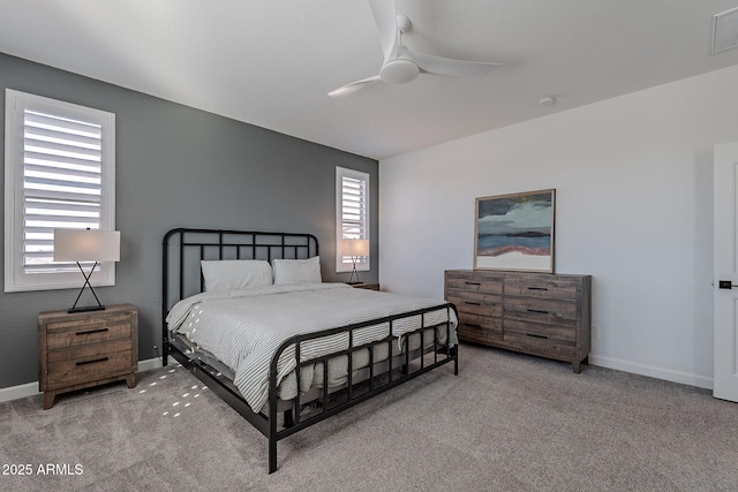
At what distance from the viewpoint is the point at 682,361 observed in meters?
3.06

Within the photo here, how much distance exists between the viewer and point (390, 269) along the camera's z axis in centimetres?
568

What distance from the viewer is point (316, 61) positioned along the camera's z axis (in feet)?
9.14

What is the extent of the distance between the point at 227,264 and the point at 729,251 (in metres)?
4.58

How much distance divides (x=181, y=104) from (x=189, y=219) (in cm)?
124

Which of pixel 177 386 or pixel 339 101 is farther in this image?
pixel 339 101

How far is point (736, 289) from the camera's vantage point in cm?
268

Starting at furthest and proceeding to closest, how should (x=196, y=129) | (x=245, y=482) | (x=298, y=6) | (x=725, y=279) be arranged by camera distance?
(x=196, y=129) → (x=725, y=279) → (x=298, y=6) → (x=245, y=482)

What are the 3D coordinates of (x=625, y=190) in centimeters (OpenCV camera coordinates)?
(260, -56, 339)

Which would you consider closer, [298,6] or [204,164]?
[298,6]

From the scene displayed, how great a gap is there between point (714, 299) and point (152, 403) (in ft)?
15.2

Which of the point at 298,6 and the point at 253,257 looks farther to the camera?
the point at 253,257

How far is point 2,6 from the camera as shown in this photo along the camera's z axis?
2186mm

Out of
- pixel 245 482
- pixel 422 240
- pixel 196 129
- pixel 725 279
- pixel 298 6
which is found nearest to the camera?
pixel 245 482

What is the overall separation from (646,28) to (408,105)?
1.97 meters

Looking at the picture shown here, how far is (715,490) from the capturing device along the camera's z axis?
1695 millimetres

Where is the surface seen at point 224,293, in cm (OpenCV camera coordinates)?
(-141, 46, 326)

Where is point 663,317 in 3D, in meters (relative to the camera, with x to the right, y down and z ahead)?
(2.78, 0.68, 3.16)

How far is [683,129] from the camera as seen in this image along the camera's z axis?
3082 mm

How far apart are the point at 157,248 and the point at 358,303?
2215mm

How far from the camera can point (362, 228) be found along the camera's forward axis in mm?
5621

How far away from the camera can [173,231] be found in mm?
3531

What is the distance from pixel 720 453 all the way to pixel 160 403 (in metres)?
3.76
